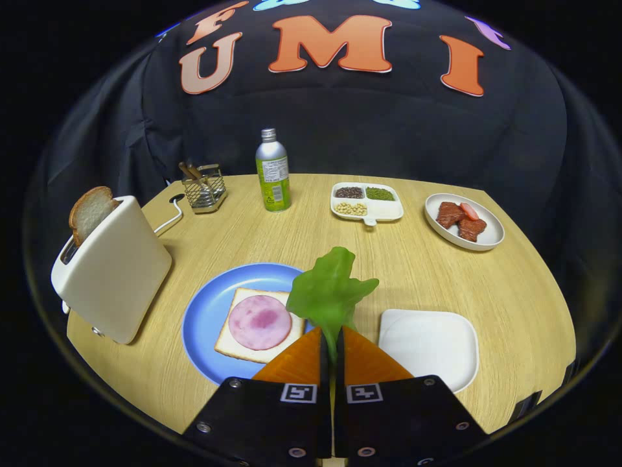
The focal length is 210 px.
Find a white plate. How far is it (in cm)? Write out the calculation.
Location: (383, 209)
Edges: (330, 200), (402, 207)
Size in pixels = sqrt((402 - 330)^2 + (207 - 200)^2) = 72 px
Physical size: about 16.4 cm
Depth = focal length * physical size / size in pixels = 210 * 16.4 / 72 = 47.8 cm
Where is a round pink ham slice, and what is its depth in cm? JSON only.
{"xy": [260, 323], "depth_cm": 21.5}
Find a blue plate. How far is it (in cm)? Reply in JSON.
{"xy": [265, 276], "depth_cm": 28.5}
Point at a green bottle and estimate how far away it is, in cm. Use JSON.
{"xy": [271, 154], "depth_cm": 35.8}
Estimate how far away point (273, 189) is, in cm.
40.9
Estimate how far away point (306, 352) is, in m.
0.103
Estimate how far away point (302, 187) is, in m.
0.557
